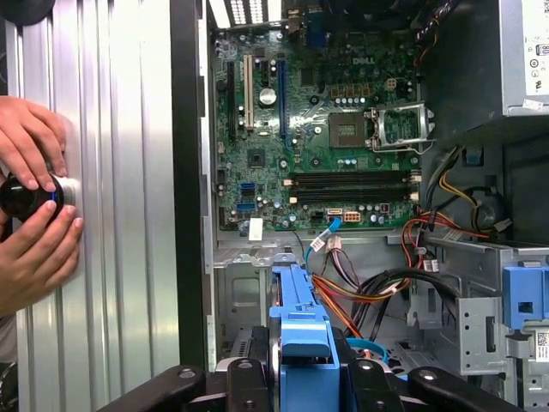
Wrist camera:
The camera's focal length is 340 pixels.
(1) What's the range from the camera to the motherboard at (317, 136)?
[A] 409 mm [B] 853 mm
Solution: A
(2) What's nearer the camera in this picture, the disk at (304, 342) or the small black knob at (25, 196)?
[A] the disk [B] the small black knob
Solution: A
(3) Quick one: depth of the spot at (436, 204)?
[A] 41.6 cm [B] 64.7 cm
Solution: A
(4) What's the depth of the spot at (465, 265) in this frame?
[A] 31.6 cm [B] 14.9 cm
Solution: A
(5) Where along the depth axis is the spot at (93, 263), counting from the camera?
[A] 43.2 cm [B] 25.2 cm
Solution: A
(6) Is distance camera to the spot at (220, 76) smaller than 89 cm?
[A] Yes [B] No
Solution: A
